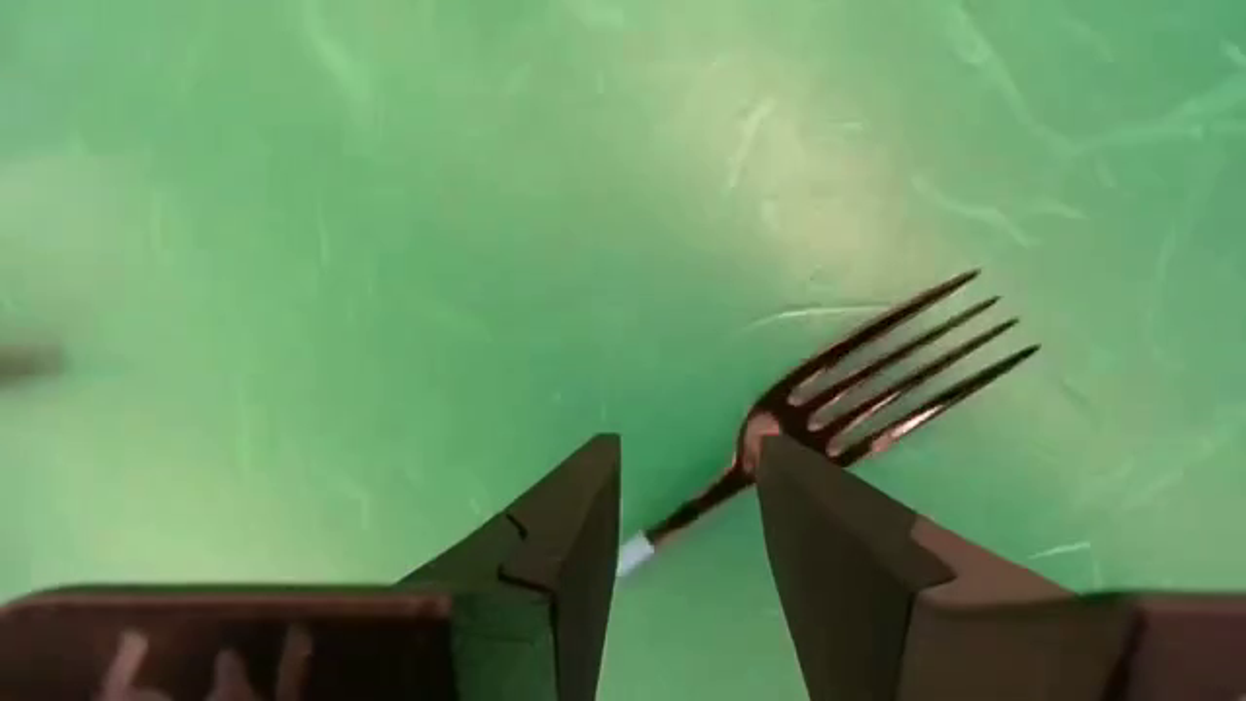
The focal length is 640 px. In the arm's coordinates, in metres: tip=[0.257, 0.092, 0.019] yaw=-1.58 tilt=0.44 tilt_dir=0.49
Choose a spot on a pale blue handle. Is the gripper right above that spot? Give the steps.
Pale blue handle: pixel (637, 552)
Going straight down, the gripper lands at: (713, 442)
Gap right in the picture ≈ -0.017 m
Gap up in the picture ≈ -0.024 m
Picture right, in the arm's axes = (cos(yaw), sin(yaw)) = (cos(-1.58), sin(-1.58)) = (-0.009, -1.000)
Picture up, in the arm's axes = (-sin(yaw), cos(yaw)) = (1.000, -0.009)
Move = gap right · picture right + gap up · picture up = -0.017 · (-0.009, -1.000) + (-0.024) · (1.000, -0.009) = (-0.024, 0.017) m
New position = tip + move = (0.257, 0.092) + (-0.024, 0.017) = (0.233, 0.109) m
Distance to move = √((-0.024)² + 0.017²) = 0.029 m
Lined up (within 0.02 m)? 0.029 ≥ 0.02, so no
